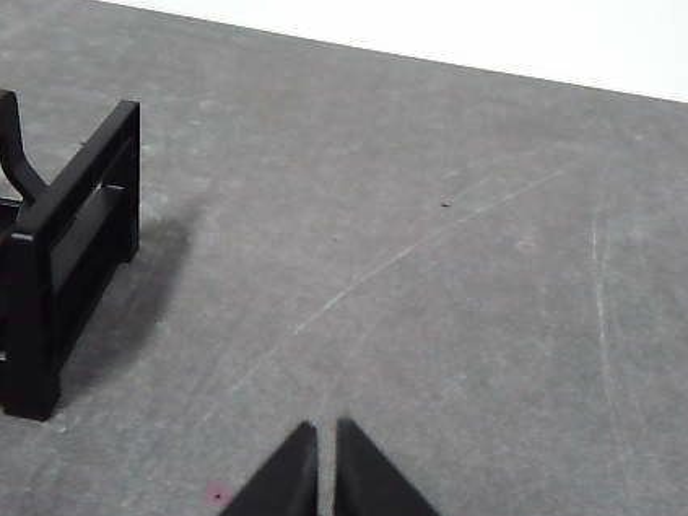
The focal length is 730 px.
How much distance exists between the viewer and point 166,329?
31.8cm

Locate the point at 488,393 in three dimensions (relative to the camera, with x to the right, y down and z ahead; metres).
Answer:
(0.063, 0.059, 0.319)

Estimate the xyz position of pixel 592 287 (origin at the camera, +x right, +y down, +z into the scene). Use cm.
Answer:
(13.6, 1.6, 40.7)

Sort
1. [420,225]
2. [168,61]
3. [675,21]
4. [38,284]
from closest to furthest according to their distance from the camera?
[38,284]
[420,225]
[168,61]
[675,21]

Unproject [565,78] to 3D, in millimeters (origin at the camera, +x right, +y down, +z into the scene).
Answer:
(208, -169, 702)

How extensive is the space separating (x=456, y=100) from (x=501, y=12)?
0.362ft

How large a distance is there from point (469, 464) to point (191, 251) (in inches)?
6.89

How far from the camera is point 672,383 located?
347 mm

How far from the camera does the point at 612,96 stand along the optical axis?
27.81 inches

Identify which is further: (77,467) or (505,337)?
(505,337)

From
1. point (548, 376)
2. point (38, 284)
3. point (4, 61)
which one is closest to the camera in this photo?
point (38, 284)

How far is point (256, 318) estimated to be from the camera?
1.101ft

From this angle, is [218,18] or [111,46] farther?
[218,18]

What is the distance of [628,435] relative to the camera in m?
0.31

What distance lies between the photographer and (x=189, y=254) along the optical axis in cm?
36.9

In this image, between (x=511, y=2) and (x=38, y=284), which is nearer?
(x=38, y=284)

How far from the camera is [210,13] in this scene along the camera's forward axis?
2.277 feet

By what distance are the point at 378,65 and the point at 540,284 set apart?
33.8 centimetres

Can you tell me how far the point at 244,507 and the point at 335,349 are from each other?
0.777 ft

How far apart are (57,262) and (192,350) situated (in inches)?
2.71

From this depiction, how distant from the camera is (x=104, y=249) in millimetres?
322

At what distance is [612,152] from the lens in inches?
23.00

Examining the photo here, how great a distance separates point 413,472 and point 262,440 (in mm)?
58
